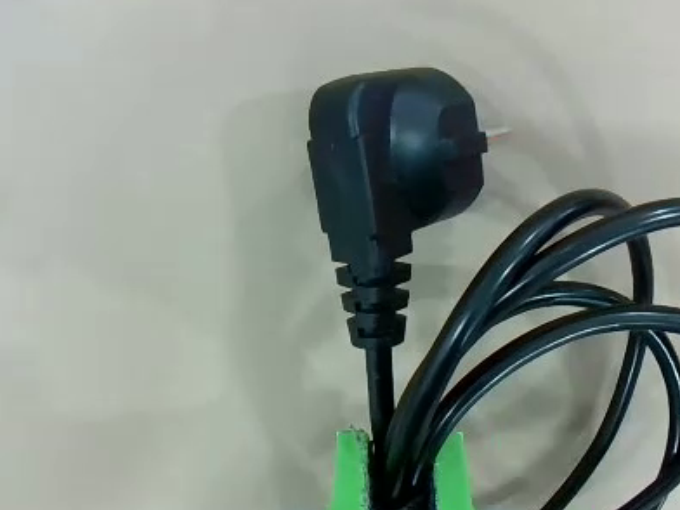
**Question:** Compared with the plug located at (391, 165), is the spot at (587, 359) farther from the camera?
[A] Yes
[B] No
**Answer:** [A]

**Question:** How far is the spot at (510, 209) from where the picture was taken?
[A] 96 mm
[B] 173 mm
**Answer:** [B]

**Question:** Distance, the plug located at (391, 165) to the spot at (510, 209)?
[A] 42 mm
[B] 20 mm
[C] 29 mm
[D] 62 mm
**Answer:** [D]

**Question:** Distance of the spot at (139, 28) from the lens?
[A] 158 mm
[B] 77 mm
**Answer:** [A]

